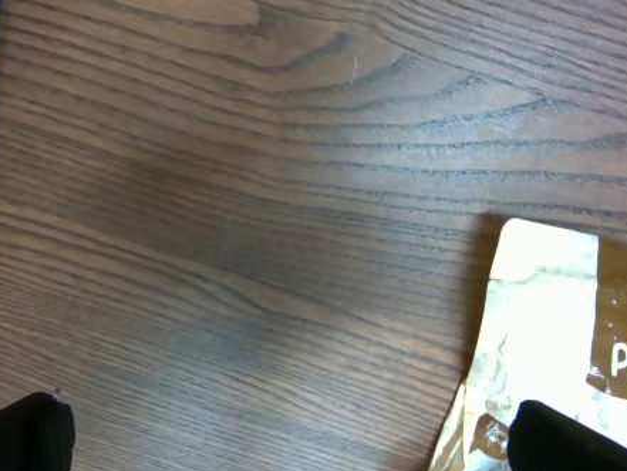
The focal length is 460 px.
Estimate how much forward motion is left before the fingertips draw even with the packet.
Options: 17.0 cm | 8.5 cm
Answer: 8.5 cm
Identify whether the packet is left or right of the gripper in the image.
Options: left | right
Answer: right
